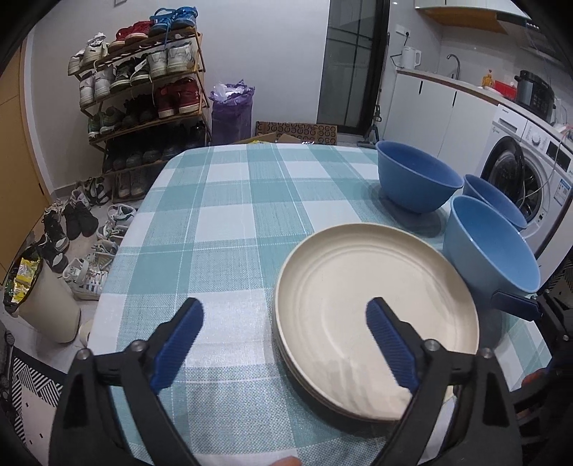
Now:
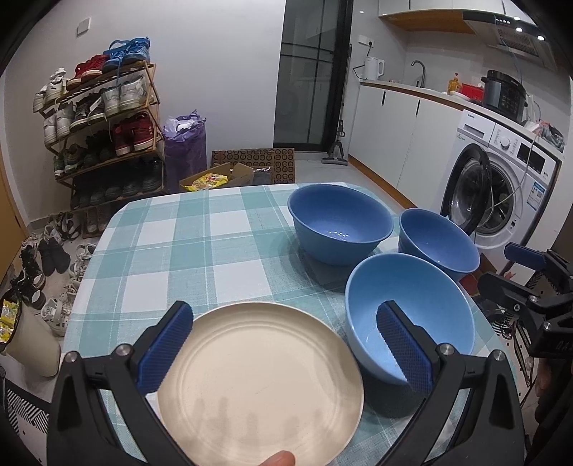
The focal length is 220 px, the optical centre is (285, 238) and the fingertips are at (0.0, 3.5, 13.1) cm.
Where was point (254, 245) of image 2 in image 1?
[337, 189]
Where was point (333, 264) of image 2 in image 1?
[413, 210]
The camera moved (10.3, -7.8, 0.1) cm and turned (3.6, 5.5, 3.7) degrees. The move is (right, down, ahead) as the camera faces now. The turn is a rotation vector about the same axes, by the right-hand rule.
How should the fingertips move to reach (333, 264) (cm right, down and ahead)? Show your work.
Match in image 1: (413, 210)
Lens distortion: too large to triangulate
Depth by eye ~ 32.3 cm
Right of the camera ~ 7.2 cm
Down from the camera ~ 3.9 cm
Offset = (right, down, depth) - fingertips = (7.2, 3.9, 32.3) - (0.0, 3.5, 13.1) = (7.2, 0.4, 19.2) cm
Between the fingers? no
